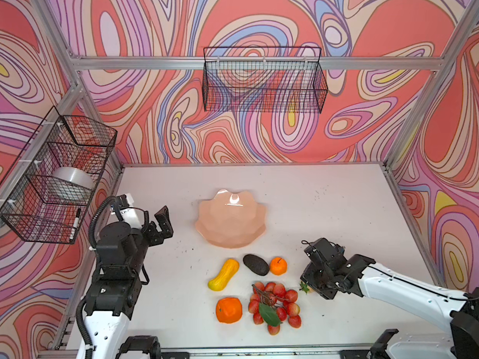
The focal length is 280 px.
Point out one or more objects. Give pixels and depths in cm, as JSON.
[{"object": "silver tape roll", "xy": [75, 174], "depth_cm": 76.1}, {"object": "red fake grape bunch", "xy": [272, 303], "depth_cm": 82.2}]
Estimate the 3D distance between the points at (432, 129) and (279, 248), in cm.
71.4
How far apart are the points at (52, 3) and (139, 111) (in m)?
0.388
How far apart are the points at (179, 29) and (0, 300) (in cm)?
86.6
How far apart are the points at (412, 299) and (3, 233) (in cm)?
89.2
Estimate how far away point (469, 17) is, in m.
0.819
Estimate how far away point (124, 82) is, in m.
0.987
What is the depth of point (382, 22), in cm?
84.9
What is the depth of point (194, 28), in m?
0.872
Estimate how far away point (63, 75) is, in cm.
90.8
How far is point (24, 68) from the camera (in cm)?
74.3
